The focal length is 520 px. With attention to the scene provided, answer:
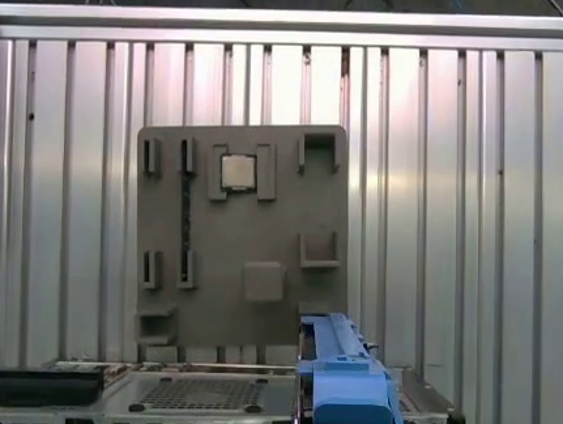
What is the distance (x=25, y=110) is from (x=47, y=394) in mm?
307

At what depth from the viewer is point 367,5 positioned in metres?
1.41

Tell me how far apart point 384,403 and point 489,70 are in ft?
1.64

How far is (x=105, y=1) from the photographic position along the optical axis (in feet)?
4.73

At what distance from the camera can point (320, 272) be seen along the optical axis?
512mm

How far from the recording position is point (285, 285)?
1.679ft

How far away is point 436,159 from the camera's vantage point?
1.731 ft

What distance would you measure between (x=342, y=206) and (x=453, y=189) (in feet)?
0.38

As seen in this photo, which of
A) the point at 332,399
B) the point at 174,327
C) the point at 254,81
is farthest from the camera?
the point at 254,81

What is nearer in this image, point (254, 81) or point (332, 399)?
point (332, 399)

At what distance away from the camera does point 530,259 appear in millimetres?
515

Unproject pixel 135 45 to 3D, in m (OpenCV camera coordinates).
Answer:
(-0.149, -0.169, 0.547)

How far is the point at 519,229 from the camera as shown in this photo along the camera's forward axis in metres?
0.52

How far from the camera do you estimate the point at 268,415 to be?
342 mm

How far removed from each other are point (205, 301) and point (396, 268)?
19.3 cm

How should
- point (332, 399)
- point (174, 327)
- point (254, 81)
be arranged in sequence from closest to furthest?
point (332, 399), point (174, 327), point (254, 81)

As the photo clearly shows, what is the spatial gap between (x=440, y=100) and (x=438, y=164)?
0.218 ft

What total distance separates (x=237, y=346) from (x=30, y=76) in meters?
0.35

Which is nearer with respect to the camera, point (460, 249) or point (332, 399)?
point (332, 399)

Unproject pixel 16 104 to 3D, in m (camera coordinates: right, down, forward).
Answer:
(-0.269, -0.109, 0.545)

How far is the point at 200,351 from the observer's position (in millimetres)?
511

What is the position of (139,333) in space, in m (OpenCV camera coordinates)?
(-0.131, 0.112, 0.479)
